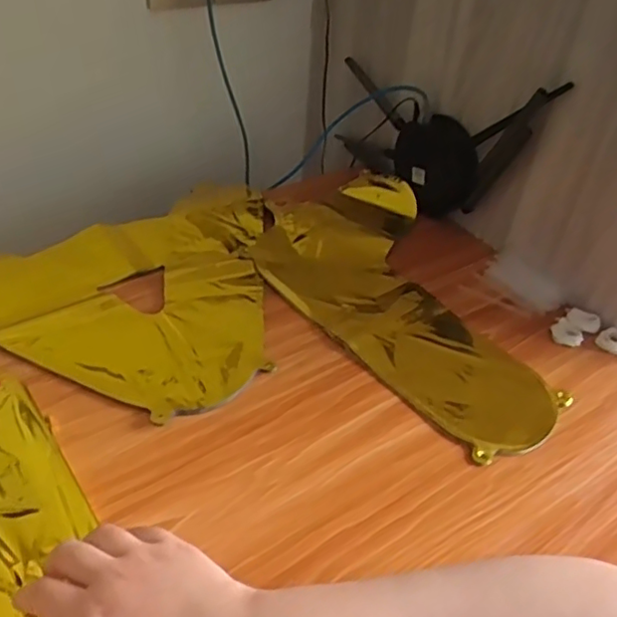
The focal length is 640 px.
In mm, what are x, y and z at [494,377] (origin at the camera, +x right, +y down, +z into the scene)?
(170, 63, 584)

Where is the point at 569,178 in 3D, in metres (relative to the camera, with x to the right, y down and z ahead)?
(0.262, -0.130, 0.638)

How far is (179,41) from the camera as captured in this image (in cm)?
75.0

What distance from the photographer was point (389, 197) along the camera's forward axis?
786 mm

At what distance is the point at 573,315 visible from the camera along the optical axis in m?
0.637

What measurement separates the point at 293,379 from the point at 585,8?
1.360ft

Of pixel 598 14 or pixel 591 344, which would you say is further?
pixel 591 344

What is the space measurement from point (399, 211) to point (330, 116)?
7.98 inches

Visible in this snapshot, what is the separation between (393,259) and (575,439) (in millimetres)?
274

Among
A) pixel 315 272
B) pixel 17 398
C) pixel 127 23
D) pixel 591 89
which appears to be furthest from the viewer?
pixel 127 23

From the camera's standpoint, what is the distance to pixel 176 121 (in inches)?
30.84

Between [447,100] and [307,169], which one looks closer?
[447,100]

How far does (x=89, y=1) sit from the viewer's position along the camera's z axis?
2.450 ft

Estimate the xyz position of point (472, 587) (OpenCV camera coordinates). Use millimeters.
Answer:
(94, 160, 365)

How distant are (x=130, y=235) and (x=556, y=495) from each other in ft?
1.615

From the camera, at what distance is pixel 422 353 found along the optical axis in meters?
0.601

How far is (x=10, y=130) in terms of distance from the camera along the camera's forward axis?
789mm

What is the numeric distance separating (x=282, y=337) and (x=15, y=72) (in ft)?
1.597

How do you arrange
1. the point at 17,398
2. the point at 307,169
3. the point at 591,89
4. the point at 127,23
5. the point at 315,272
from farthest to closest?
1. the point at 307,169
2. the point at 127,23
3. the point at 315,272
4. the point at 591,89
5. the point at 17,398

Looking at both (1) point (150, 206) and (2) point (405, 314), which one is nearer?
(2) point (405, 314)

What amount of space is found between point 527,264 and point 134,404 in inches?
17.49

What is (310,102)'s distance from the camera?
0.918m

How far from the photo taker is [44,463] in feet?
1.553
